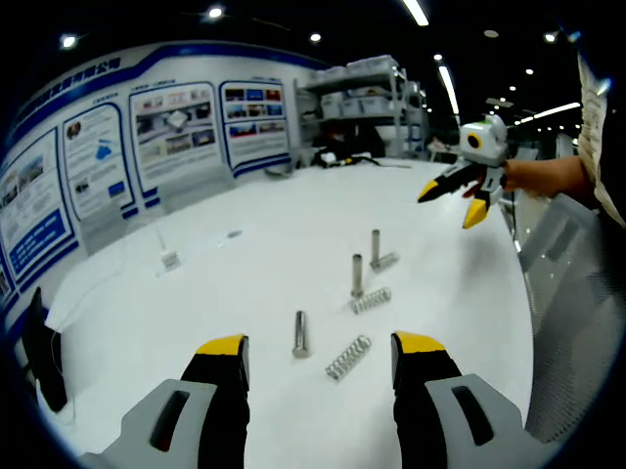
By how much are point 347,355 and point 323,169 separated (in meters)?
1.225

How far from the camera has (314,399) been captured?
141 mm

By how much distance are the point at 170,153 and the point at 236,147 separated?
2.485 feet

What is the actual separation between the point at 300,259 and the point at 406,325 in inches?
8.05

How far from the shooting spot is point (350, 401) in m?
0.135

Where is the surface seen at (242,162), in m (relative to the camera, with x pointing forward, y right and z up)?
(2.143, -0.840, 0.873)

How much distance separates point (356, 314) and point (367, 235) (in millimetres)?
203

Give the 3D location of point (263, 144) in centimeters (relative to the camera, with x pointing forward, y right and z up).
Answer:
(229.1, -63.9, 116.4)

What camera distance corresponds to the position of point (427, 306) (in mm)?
218

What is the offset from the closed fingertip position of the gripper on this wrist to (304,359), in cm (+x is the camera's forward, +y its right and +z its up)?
(6.6, -1.5, -6.0)

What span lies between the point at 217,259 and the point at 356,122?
2.732m

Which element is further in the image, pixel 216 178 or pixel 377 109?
pixel 377 109

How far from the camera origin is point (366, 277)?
28.5 centimetres

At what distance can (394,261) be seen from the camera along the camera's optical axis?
30.9 cm

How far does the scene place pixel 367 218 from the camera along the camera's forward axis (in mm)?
478

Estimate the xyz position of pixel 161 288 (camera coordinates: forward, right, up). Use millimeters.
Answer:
(296, -282, -90)

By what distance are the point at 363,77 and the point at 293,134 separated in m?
1.237

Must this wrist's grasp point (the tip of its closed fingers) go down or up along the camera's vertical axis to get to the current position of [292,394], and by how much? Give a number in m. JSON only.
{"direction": "down", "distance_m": 0.079}

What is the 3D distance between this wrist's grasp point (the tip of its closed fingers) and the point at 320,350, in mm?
91

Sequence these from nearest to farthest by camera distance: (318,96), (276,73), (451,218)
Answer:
1. (451,218)
2. (276,73)
3. (318,96)

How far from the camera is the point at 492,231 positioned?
351 mm

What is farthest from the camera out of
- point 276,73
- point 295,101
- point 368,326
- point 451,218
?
point 295,101

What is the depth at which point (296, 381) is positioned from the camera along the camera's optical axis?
15.8cm

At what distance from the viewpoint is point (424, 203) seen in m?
0.541

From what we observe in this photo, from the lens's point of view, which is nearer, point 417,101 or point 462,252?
point 462,252

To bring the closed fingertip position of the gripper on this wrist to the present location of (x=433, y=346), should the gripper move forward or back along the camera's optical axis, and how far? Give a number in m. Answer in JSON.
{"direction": "back", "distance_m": 0.036}
